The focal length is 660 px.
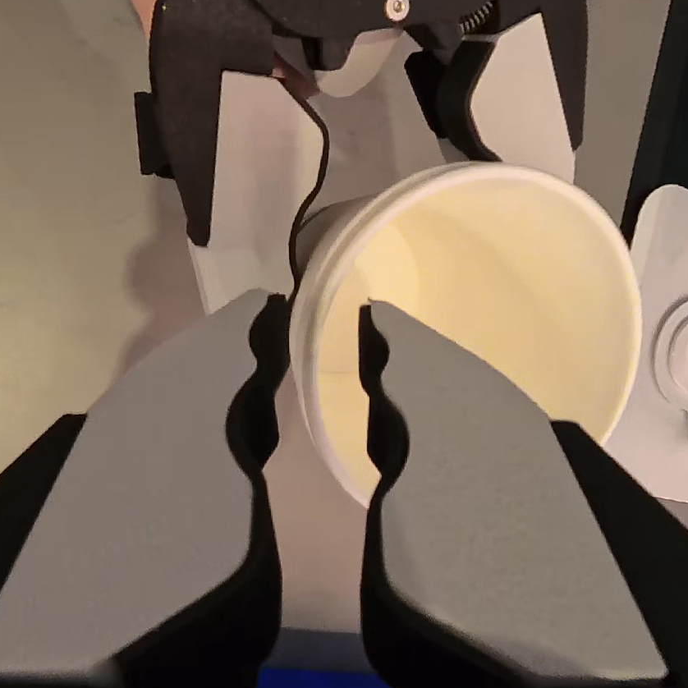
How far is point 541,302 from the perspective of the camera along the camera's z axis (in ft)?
0.628

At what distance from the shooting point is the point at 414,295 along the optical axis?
0.758 feet

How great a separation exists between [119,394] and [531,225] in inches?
4.68

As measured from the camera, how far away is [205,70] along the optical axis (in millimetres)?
145

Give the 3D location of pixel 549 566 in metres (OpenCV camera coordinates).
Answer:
(0.023, 0.025, 0.073)

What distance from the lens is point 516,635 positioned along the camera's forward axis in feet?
0.216

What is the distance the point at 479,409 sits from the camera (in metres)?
0.097

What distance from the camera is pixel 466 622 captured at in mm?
66

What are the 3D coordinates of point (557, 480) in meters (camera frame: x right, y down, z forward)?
(0.027, 0.017, 0.085)

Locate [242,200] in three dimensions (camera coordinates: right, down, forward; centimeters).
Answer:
(-2.5, -3.4, 15.9)

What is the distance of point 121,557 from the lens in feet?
0.234

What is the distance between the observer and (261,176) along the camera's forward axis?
0.518 ft

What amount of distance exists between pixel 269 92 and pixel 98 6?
0.811ft

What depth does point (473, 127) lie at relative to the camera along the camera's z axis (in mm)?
176
